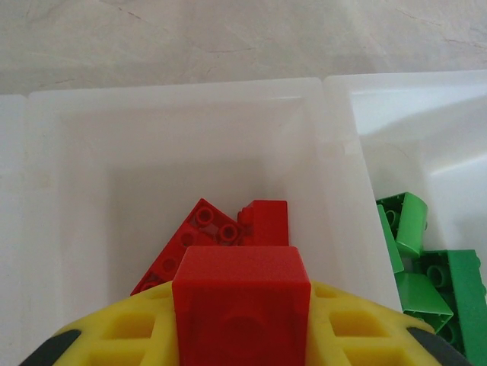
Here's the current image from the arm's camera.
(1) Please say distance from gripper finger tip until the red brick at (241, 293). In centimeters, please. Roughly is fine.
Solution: 2 centimetres
